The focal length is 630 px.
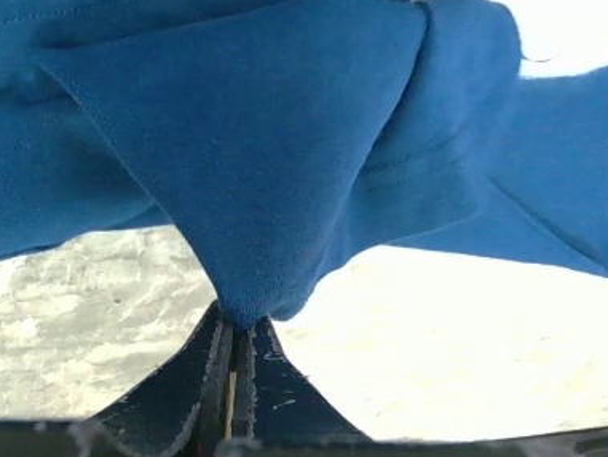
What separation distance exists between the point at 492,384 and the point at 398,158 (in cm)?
22.1

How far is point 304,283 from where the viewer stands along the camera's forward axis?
152 millimetres

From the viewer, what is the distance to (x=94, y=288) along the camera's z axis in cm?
23.4

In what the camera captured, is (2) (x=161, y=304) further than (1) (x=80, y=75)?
Yes

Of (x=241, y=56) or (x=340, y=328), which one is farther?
(x=340, y=328)

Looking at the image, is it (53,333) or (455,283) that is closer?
(53,333)

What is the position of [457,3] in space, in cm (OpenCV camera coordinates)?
(5.2, -7.7, 21.8)

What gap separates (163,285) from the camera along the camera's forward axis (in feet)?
0.811

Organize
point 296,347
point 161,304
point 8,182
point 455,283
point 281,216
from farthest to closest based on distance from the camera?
point 455,283, point 296,347, point 161,304, point 8,182, point 281,216

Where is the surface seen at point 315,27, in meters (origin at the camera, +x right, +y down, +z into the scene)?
(0.003, -0.061, 0.192)

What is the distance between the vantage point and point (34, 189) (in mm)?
185

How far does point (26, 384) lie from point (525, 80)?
0.238m

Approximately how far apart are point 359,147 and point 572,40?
0.406 feet

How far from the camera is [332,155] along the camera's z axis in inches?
7.09

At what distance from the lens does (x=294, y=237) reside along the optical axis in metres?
0.157

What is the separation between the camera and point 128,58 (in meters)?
0.179

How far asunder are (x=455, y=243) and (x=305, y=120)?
0.455 ft

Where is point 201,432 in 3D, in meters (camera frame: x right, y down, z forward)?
(-0.012, 0.024, 0.072)

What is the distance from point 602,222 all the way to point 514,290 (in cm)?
5.7

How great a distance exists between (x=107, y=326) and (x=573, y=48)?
21.9cm

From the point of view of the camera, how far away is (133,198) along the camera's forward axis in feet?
0.658

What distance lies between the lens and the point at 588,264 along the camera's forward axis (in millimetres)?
345

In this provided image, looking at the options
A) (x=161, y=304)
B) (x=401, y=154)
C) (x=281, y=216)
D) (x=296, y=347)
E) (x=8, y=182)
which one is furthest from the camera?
(x=296, y=347)
